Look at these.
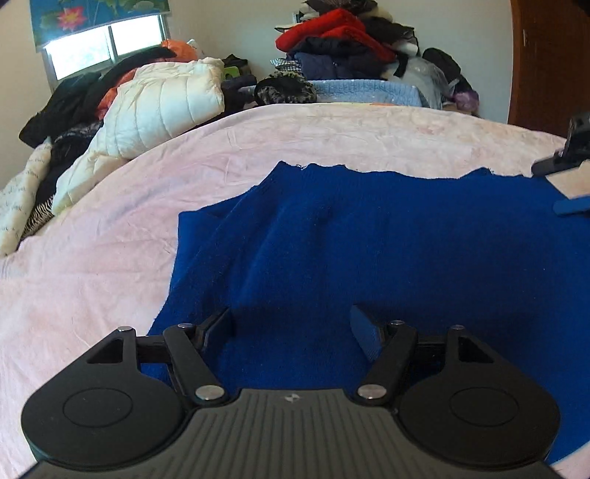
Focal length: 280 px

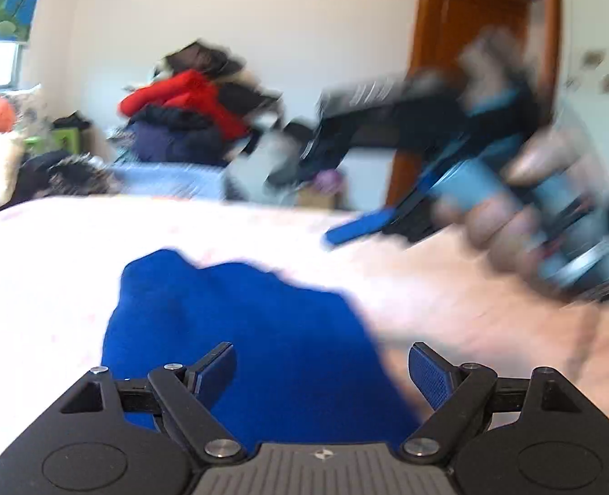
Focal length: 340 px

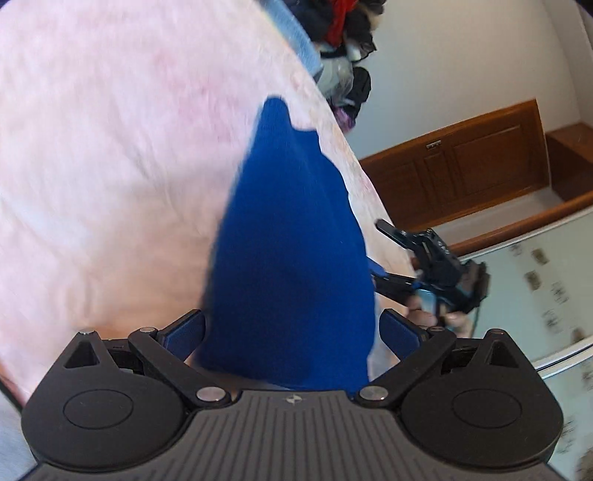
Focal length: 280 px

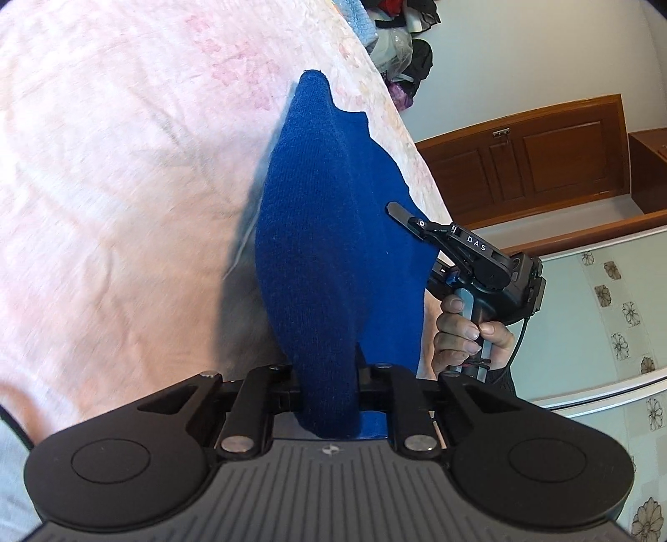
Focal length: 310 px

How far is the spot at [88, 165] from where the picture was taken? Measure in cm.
Approximately 9.8 centimetres
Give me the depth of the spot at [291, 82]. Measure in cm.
Approximately 24.6 centimetres
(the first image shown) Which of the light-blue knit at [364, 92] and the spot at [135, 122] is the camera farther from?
The light-blue knit at [364, 92]
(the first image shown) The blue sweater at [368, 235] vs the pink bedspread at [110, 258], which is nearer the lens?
The blue sweater
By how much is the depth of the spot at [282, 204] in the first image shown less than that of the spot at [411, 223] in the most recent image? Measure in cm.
8.1 centimetres
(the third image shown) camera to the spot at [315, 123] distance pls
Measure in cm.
Approximately 42.8 centimetres
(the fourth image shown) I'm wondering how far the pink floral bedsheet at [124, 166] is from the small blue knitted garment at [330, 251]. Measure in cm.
Approximately 10.5 centimetres
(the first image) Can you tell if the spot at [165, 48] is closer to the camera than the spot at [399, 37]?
Yep
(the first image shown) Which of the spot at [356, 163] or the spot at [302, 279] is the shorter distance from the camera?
The spot at [302, 279]
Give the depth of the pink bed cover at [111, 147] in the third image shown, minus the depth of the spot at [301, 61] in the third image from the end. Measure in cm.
-182.5 centimetres
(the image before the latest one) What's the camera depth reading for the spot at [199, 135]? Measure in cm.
Approximately 18.0 centimetres
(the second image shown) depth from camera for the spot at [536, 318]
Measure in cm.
Approximately 34.7 centimetres
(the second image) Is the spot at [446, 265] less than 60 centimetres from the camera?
Yep
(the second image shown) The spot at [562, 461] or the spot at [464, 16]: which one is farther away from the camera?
The spot at [464, 16]
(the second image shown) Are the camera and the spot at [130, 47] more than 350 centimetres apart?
Nope
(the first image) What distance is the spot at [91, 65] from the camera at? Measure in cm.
Approximately 124.9 centimetres
